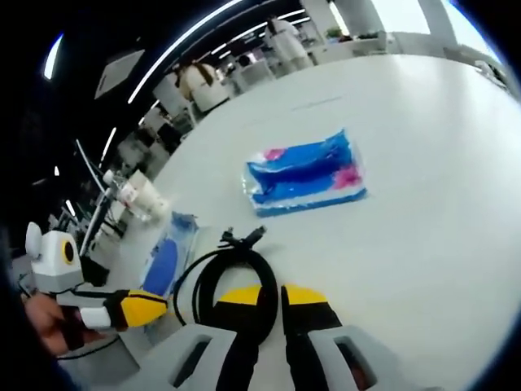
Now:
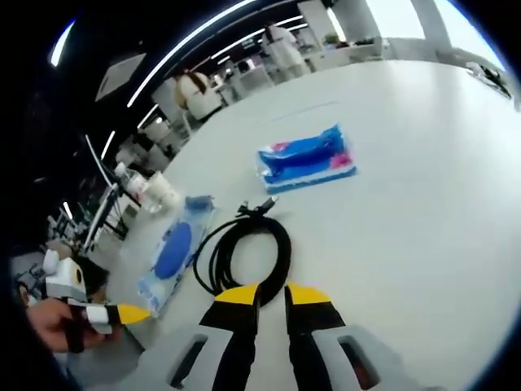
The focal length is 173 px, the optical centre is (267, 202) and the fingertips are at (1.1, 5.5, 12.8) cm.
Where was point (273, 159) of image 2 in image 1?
[264, 173]
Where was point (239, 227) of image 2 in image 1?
[222, 259]
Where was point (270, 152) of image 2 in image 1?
[262, 163]
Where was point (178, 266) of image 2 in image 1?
[164, 290]
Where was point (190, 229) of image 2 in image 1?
[176, 248]
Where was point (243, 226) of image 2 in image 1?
[226, 258]
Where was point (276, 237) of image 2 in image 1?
[259, 275]
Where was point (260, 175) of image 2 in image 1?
[248, 193]
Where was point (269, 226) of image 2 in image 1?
[252, 263]
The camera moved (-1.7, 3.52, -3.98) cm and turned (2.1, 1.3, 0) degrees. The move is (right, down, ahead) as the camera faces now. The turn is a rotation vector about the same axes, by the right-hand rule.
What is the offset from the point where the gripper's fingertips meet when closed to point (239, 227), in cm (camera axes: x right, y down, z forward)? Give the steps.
In image 1: (222, 259)
Lens distortion: small
With the camera's turn undone = (222, 259) rotated by (-2.1, -1.3, 0) degrees = (217, 267)
Disparity in y = 267 − 227 = 40 px
Pixels from centre = 267 − 202 = 65 px
Depth = (focal length × move down − pixels from centre × move ahead) / disparity = (173 × 3.52 − 65 × (-3.98)) / 40 = (608.96 − (-258.7)) / 40 = 867.66 / 40 = 21.7 cm
Right of the camera = (x − centre x) × depth / focal length = (239 − 267) × 21.7 / 173 = -3.5 cm
Down from the camera = (y − centre y) × depth / focal length = (227 − 202) × 21.7 / 173 = 3.1 cm
Offset = (right, down, depth) − fingertips = (-3.5, 3.1, 21.7) − (1.1, 5.5, 12.8) = (-4.6, -2.4, 8.9) cm
Between the fingers? no
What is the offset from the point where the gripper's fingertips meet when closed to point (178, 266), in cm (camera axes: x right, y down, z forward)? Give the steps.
In image 1: (164, 290)
Lens distortion: too large to triangulate
Depth by eye ≈ 22.2 cm
Right of the camera ≈ -13.4 cm
Down from the camera ≈ 9.6 cm
Offset = (right, down, depth) − fingertips = (-13.4, 9.6, 22.2) − (1.1, 5.5, 12.8) = (-14.5, 4.1, 9.4) cm
Between the fingers? no
